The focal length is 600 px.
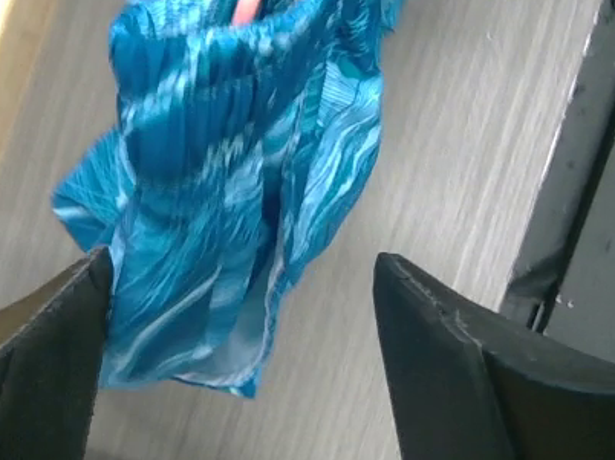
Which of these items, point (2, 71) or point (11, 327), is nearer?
point (11, 327)

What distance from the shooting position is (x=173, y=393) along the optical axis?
40.5cm

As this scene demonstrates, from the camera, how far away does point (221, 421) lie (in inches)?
15.82

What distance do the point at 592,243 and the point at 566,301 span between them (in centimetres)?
3.8

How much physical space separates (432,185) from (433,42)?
0.304 ft

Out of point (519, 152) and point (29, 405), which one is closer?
point (29, 405)

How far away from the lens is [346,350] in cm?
39.2

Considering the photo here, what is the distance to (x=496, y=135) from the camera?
0.381 metres

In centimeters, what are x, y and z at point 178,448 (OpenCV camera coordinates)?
(-8.7, 14.6, 40.5)

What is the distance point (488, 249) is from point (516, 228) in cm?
2.1

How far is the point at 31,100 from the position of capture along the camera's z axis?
1.368 ft

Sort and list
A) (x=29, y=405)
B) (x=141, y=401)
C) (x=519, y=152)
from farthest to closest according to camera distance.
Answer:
(x=141, y=401) > (x=519, y=152) > (x=29, y=405)

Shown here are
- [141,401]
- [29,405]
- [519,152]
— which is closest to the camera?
[29,405]

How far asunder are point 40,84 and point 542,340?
0.412 metres

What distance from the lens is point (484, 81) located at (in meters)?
0.381

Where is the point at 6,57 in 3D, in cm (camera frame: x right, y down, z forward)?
(-20.1, -11.5, 38.0)

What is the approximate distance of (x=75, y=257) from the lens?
413mm

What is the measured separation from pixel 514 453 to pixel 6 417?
66mm

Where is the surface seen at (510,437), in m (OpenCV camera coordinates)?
(0.025, 0.025, 0.077)

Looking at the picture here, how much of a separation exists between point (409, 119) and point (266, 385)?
19.5 cm

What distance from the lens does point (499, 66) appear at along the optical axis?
1.248ft

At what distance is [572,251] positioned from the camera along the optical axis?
37.8 centimetres

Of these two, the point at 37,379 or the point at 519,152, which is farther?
the point at 519,152
